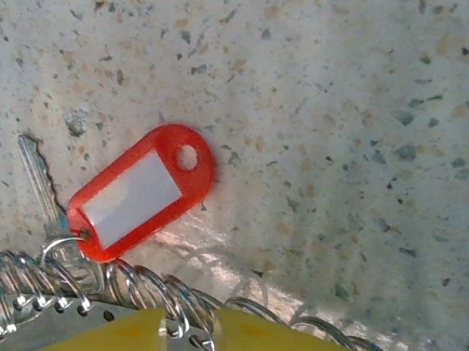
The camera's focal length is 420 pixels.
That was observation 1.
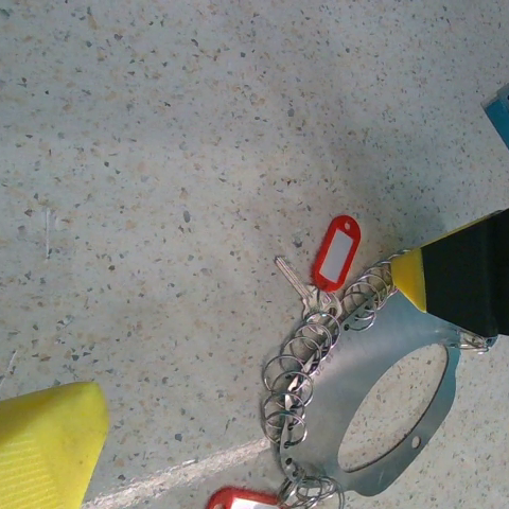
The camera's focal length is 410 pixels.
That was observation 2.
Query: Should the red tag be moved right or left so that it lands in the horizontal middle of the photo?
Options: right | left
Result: left
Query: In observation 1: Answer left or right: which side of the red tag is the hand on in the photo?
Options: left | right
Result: right
